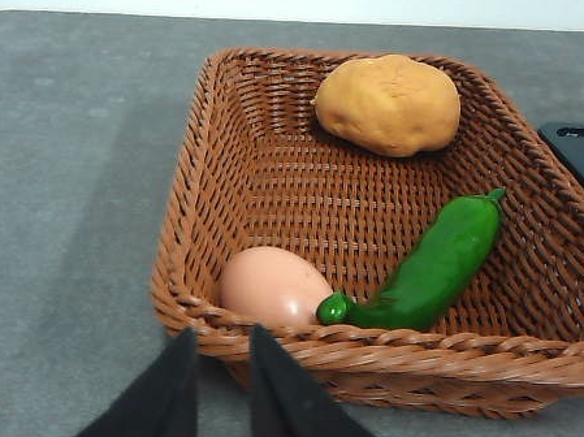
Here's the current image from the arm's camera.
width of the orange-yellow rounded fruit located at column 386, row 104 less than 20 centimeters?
Yep.
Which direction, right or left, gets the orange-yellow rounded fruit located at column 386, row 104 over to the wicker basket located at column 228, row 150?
Left.
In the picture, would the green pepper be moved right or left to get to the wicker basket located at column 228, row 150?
Left.
